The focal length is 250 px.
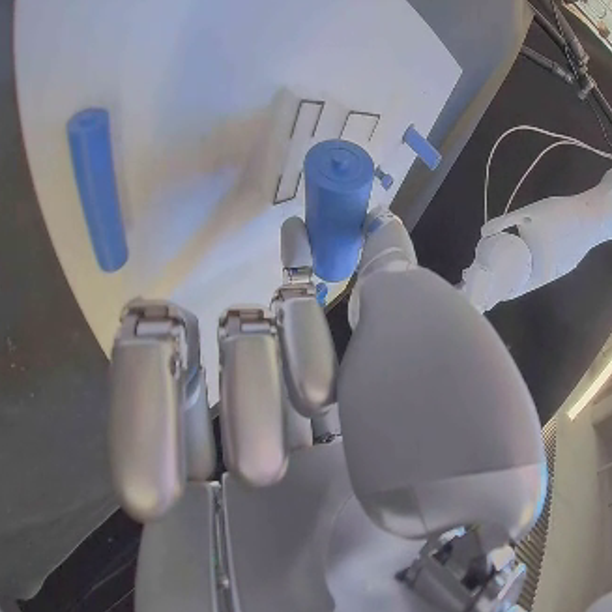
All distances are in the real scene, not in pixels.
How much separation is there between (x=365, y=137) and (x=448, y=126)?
307 millimetres

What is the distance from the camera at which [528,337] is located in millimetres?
734

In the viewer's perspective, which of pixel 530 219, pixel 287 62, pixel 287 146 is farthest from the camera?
pixel 530 219

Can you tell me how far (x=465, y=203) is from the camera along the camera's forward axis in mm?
652

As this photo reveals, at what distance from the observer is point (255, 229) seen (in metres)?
0.18

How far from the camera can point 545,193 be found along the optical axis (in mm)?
480

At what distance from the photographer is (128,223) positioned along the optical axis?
99 millimetres

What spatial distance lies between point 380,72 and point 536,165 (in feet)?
2.26

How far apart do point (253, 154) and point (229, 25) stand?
6.0 centimetres

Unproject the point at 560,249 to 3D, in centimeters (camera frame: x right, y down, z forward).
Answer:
(38.9, -6.7, 25.6)

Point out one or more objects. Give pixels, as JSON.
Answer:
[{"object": "blue cylinder", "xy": [337, 208]}, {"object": "board", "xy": [195, 30]}]

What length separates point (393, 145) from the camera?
236 millimetres

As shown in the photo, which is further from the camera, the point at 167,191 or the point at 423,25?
the point at 423,25

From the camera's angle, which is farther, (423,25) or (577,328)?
(577,328)

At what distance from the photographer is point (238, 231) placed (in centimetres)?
16.5

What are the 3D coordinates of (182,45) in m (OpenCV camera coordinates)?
(-0.049, -0.073, 0.068)

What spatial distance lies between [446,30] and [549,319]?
97.2 centimetres

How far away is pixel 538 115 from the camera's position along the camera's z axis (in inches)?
16.07
